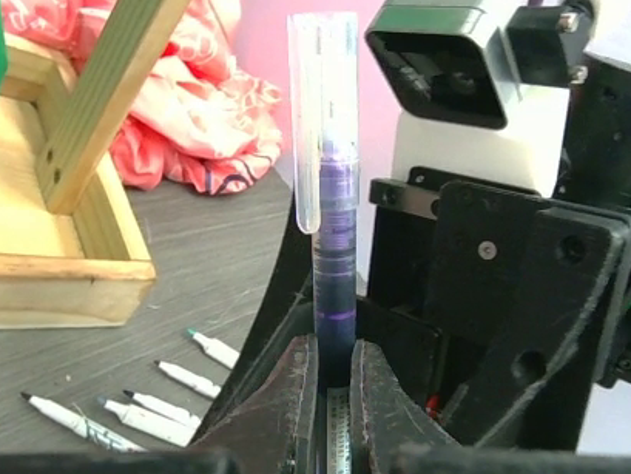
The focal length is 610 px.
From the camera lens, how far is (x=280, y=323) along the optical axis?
199 mm

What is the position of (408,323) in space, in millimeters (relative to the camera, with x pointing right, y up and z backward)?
(32, -30, -205)

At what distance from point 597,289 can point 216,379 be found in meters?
0.33

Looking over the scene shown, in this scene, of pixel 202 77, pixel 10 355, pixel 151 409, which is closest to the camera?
pixel 10 355

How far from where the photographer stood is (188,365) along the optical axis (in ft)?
1.41

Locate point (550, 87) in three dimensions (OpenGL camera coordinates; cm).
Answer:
(7.0, 4.5, -18.1)

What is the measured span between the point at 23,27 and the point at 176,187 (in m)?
0.17

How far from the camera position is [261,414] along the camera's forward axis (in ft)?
0.31

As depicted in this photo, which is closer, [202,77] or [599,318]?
[599,318]

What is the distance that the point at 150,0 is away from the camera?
0.37 m

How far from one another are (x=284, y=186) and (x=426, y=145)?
19.59 inches

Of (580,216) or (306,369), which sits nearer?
(306,369)

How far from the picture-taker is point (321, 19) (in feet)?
0.38

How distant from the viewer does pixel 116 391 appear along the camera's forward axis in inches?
14.87

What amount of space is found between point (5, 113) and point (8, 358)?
223 mm

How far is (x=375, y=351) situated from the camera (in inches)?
5.20

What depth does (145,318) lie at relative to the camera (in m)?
0.44

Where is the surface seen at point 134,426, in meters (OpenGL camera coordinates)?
(-0.111, -0.117, -0.367)

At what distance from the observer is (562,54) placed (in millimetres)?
168

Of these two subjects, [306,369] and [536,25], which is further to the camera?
[536,25]

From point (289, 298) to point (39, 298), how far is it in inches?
8.40

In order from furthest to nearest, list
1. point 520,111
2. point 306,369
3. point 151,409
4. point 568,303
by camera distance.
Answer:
point 151,409
point 520,111
point 568,303
point 306,369

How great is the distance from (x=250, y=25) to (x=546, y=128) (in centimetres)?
65.4
